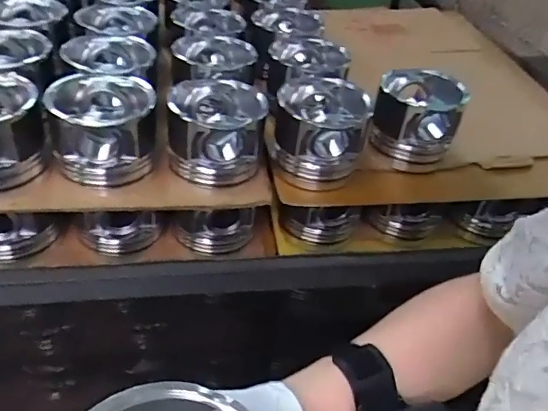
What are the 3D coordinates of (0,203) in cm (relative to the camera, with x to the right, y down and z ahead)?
(-29.7, -0.2, 53.5)

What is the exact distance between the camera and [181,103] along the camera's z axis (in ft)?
1.947

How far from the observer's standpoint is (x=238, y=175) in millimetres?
583

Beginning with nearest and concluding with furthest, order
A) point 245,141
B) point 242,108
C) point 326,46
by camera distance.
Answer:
point 245,141 → point 242,108 → point 326,46

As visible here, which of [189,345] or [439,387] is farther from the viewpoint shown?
[189,345]

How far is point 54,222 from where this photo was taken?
1.957 ft

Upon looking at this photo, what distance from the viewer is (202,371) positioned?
2.614 feet

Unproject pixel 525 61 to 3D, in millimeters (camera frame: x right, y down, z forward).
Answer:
(1270, -729, 2486)

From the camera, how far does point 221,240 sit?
2.077ft

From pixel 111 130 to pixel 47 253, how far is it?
20.2 cm

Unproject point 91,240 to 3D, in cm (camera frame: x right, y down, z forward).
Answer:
(-22.9, 4.4, 61.6)

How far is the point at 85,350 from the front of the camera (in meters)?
0.754

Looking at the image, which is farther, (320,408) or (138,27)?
(138,27)

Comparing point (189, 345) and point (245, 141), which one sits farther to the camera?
point (189, 345)

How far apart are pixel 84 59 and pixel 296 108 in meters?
0.295

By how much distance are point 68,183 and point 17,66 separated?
15.9 centimetres

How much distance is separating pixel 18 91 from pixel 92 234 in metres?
0.183

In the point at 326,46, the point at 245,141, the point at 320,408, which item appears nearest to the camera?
the point at 320,408

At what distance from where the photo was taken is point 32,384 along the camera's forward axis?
76.4cm

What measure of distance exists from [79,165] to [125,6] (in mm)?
358

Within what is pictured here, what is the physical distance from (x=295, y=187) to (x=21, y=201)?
1.038 ft

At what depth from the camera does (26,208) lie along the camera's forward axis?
1.761 ft

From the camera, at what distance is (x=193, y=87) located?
1.978 ft
